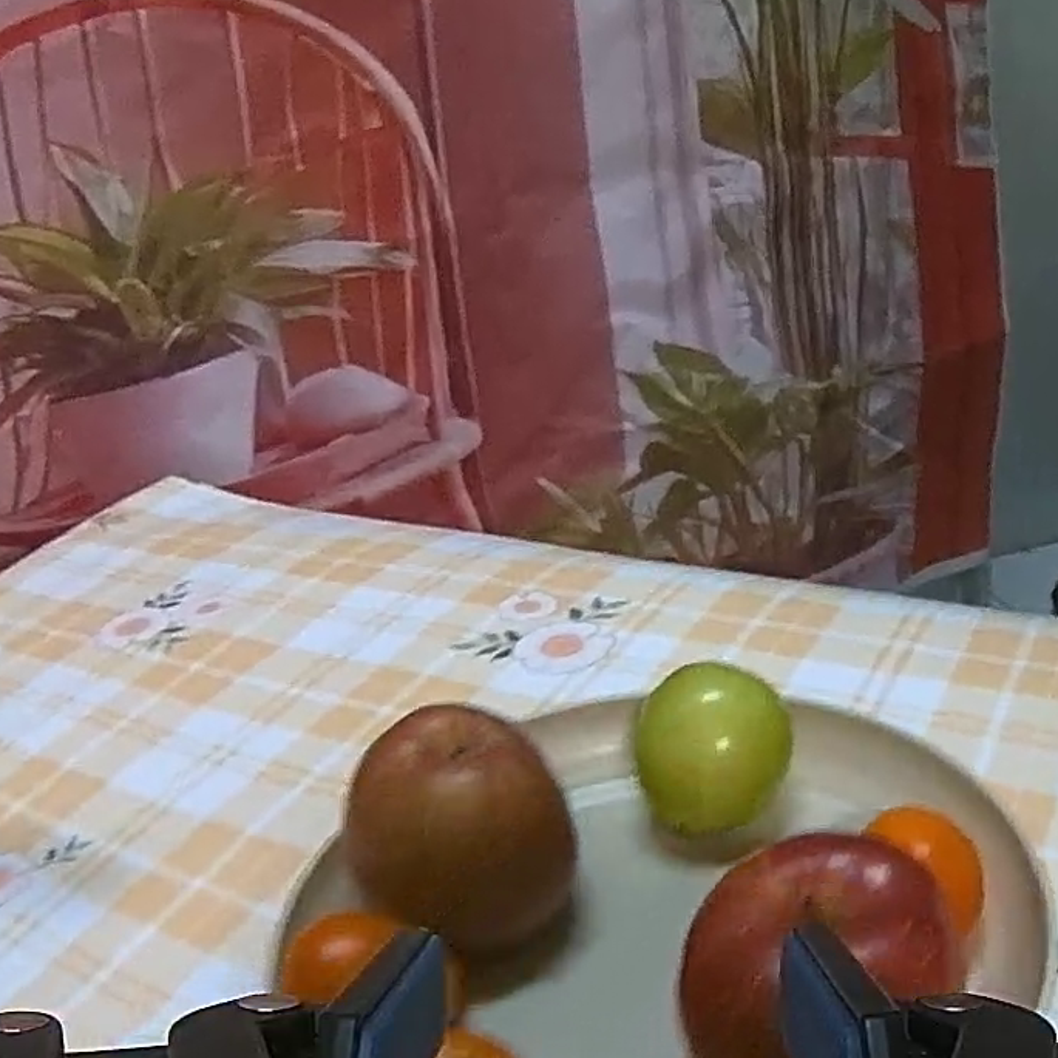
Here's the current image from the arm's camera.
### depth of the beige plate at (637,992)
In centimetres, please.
Roughly 28.8 cm

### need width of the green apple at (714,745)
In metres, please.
Roughly 0.047 m

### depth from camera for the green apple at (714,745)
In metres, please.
Roughly 0.319 m

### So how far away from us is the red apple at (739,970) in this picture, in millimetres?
Roughly 224 mm

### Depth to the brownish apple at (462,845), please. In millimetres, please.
Roughly 277 mm

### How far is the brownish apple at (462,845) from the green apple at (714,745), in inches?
Roughly 3.1 in

